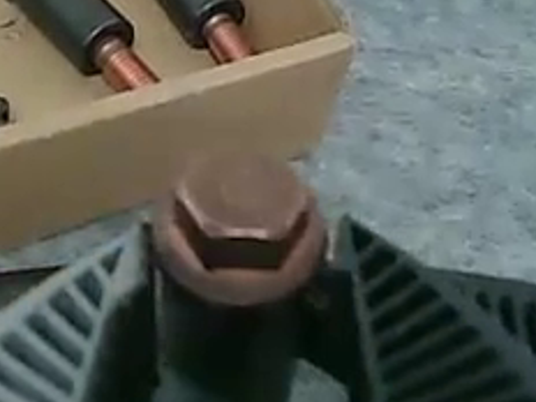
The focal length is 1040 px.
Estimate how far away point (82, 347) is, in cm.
10.2
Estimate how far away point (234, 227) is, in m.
0.116
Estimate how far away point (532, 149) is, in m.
0.292
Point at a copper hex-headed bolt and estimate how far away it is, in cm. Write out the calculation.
Location: (239, 227)
Endpoints: (239, 155), (239, 306)
Apparent size = 306 - 155 = 151 px
Real size ≈ 1.8 cm
Depth = focal length · real size / apparent size = 1040 · 1.8 / 151 = 12.4 cm
